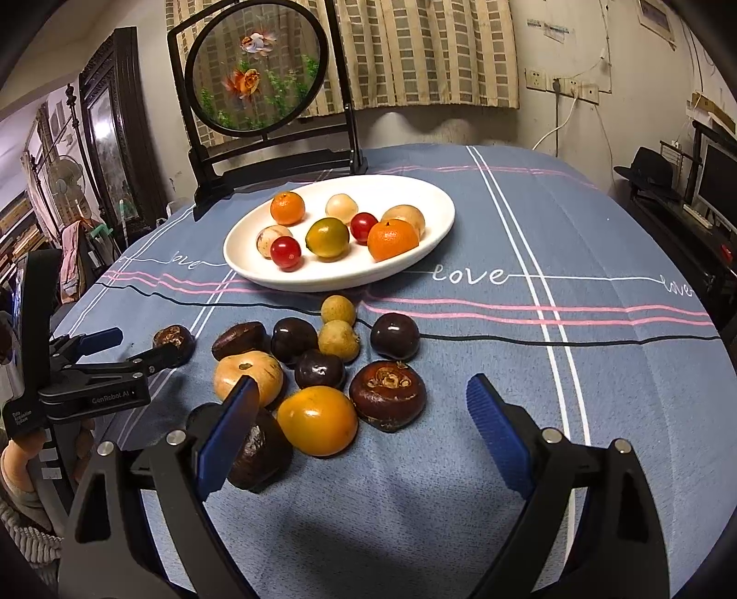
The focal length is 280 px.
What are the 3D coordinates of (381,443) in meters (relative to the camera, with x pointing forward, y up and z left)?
(0.139, -0.077, -0.009)

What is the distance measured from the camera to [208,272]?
1.020ft

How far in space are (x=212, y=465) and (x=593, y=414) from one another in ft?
0.616

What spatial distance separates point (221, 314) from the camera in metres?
0.248

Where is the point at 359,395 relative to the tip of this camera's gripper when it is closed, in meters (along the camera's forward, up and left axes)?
(0.015, -0.013, 0.004)

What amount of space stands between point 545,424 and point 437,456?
0.065 metres

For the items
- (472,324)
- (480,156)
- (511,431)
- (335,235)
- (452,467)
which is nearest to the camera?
(511,431)

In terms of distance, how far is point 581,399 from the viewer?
126mm

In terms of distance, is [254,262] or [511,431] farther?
[254,262]

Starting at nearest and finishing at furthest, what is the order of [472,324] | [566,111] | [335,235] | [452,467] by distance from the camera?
[452,467]
[472,324]
[335,235]
[566,111]

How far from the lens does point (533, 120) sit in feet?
2.596

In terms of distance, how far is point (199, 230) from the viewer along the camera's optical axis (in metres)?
0.430

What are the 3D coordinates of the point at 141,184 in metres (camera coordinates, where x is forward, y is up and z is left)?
(1.119, 0.650, 1.256)

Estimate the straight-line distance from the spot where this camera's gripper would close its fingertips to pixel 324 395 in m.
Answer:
0.025

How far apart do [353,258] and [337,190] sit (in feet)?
0.555

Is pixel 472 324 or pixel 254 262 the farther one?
pixel 254 262

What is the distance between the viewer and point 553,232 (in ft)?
0.828

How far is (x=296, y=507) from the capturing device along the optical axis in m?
0.114

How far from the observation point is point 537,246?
0.240 m

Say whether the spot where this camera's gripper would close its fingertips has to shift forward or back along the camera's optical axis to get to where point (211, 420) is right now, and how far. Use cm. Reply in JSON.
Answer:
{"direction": "back", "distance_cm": 5.4}

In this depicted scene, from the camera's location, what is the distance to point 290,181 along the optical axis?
1.771 ft

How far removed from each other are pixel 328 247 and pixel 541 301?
192 mm

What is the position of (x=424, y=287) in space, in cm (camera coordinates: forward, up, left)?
(23.3, 1.1, -4.9)

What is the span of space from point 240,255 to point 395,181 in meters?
0.226

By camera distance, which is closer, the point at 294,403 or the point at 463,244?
the point at 294,403

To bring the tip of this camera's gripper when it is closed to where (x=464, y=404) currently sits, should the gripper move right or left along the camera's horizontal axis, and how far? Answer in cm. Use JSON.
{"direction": "right", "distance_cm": 5.6}

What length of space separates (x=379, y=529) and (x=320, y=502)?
1.31 inches
